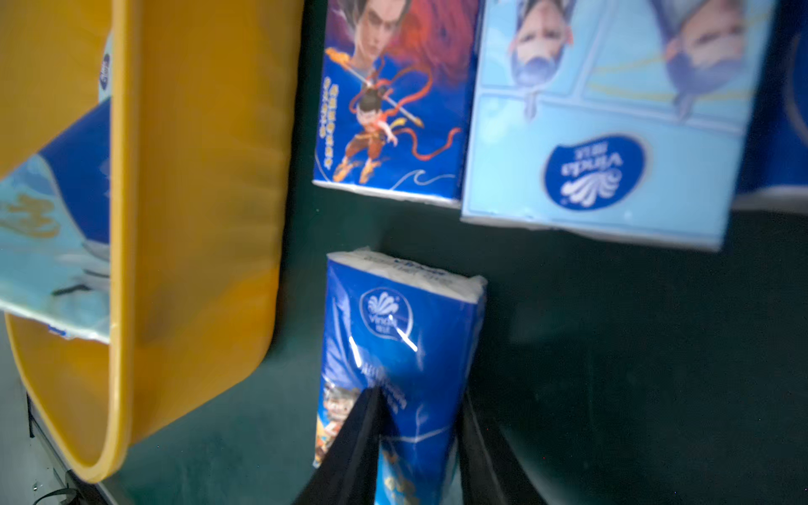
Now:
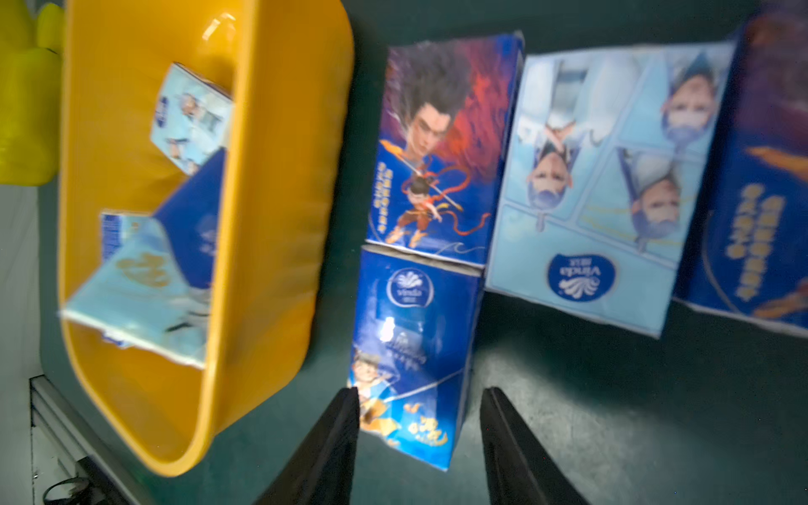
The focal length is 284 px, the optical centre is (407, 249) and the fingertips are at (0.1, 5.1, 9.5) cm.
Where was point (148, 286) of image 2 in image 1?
[27, 235]
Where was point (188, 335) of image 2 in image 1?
[87, 300]
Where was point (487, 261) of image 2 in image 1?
[463, 180]
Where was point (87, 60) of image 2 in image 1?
out of view
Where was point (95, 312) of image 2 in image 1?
out of view
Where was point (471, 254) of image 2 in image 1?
[436, 185]
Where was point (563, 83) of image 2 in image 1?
out of view
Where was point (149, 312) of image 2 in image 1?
[29, 269]
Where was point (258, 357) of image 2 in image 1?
[197, 336]
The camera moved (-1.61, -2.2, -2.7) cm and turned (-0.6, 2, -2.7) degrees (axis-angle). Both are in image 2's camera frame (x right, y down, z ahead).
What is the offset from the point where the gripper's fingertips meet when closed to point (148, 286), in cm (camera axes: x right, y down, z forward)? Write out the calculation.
In image 1: (27, 235)
Lens distortion: small
Without the rotation = (27, 235) rotated by (0.6, -2, 2.7) degrees = (-1, 212)
Shift in x = -1 - 148 = -149 px
Pixels from centre = -1 - 407 = -408 px
Depth = (focal length × move right - pixels from centre × move ahead) / shift = (284 × (-1.61) - (-408) × (-2.7)) / (-149) = (-457.24 - 1101.6) / (-149) = -1558.84 / (-149) = 10.5 cm
Right of the camera = (x - centre x) × depth / focal length = (148 - 407) × 10.5 / 284 = -9.6 cm
Down from the camera = (y - centre y) × depth / focal length = (286 - 249) × 10.5 / 284 = 1.4 cm
Offset = (right, down, depth) - fingertips = (-9.6, 1.4, 10.5) - (0.1, 5.1, 9.5) = (-9.7, -3.7, 1.0) cm
Between the fingers? no
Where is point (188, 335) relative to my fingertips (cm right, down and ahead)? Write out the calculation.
In image 1: (87, 300)
Lens distortion: small
Without the rotation = (87, 300) rotated by (0.6, -2, 2.7) degrees = (62, 283)
Shift in x = 62 - 188 = -126 px
Pixels from centre = 62 - 407 = -345 px
Depth = (focal length × move right - pixels from centre × move ahead) / shift = (284 × (-1.61) - (-345) × (-2.7)) / (-126) = (-457.24 - 931.5) / (-126) = -1388.74 / (-126) = 11.0 cm
Right of the camera ≈ -8.5 cm
Down from the camera ≈ 3.1 cm
Offset = (right, down, depth) - fingertips = (-8.5, 3.1, 11.0) - (0.1, 5.1, 9.5) = (-8.6, -2.0, 1.5) cm
Between the fingers? no
